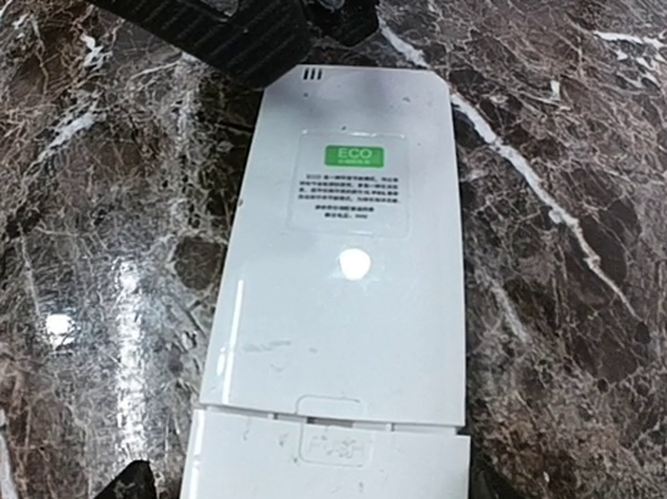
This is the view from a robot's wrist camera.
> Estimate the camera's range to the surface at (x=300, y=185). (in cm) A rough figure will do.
~12 cm
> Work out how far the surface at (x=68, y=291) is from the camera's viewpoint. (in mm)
~124 mm
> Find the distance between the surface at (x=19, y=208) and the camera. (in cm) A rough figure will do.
~14 cm
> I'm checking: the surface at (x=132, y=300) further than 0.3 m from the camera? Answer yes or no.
no
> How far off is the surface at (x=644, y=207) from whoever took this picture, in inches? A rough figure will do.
~5 in
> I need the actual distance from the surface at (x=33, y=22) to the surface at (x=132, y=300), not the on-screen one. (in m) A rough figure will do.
~0.18 m
